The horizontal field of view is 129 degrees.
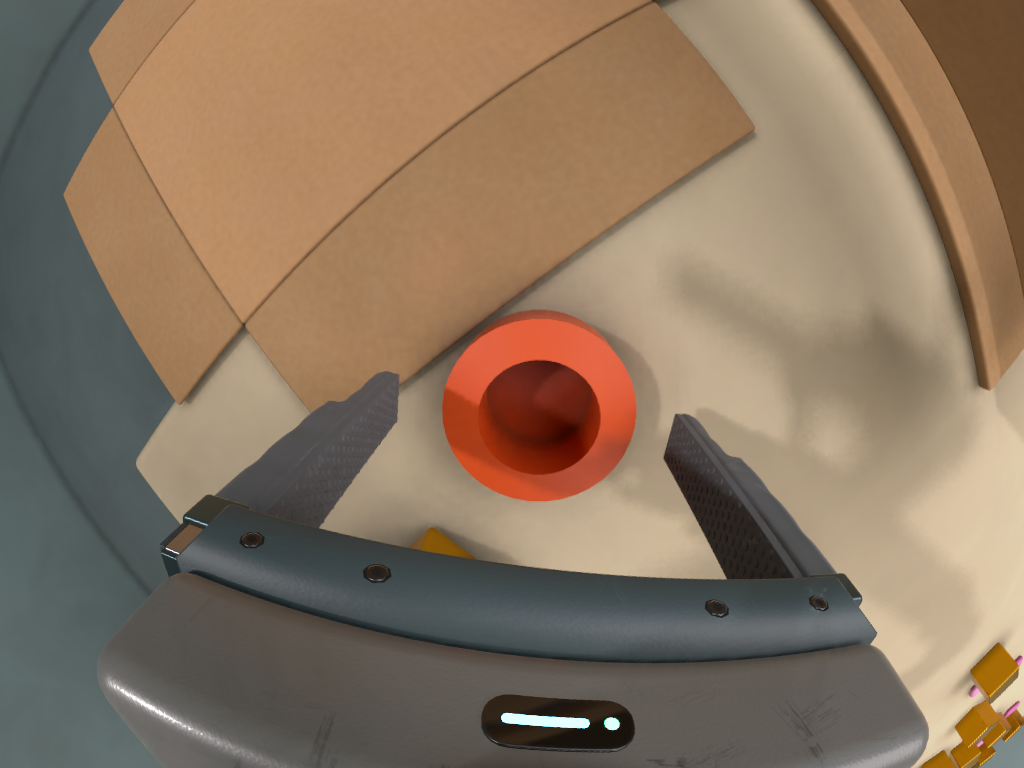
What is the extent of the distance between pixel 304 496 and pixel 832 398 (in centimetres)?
28.9

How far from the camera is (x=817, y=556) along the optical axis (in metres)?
0.098

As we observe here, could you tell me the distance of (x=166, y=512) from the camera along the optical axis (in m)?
1.229

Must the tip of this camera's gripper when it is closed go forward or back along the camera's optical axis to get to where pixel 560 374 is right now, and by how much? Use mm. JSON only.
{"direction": "forward", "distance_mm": 37}

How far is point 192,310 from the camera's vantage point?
0.237m

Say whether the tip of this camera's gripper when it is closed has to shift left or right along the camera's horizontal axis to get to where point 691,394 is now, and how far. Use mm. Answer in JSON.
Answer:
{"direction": "right", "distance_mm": 91}

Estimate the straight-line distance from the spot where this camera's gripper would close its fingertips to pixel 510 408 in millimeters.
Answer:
46

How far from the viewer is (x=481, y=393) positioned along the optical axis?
0.210 m

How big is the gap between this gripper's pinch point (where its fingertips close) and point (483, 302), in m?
0.065

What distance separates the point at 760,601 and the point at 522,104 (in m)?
0.224

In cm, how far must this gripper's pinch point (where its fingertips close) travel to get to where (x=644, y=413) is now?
7.5

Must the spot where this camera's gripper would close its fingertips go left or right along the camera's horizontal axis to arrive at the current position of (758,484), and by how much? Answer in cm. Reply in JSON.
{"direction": "right", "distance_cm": 7.4}

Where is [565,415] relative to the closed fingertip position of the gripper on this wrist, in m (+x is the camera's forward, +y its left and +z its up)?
(0.043, -0.019, -0.002)

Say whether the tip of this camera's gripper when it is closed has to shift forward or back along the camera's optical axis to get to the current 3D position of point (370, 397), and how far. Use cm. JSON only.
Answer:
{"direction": "back", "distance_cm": 3.6}

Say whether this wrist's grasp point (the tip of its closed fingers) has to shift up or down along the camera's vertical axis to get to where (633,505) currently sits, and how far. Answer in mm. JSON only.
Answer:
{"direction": "down", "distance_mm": 59}

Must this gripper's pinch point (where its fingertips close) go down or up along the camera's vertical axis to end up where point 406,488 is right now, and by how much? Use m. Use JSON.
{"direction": "down", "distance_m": 0.049}

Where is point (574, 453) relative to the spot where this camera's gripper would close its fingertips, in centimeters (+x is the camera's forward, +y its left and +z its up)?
(2.0, -2.1, -2.0)

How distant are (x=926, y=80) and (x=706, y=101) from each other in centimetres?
17.9

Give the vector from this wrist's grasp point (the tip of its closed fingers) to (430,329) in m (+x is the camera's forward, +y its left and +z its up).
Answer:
(0.025, 0.053, 0.044)

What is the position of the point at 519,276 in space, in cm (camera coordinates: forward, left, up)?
(22.2, -0.4, 5.4)
